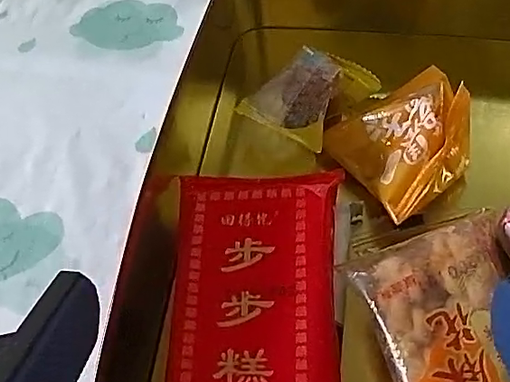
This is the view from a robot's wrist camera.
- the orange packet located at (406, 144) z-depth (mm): 206
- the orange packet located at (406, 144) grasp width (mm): 56
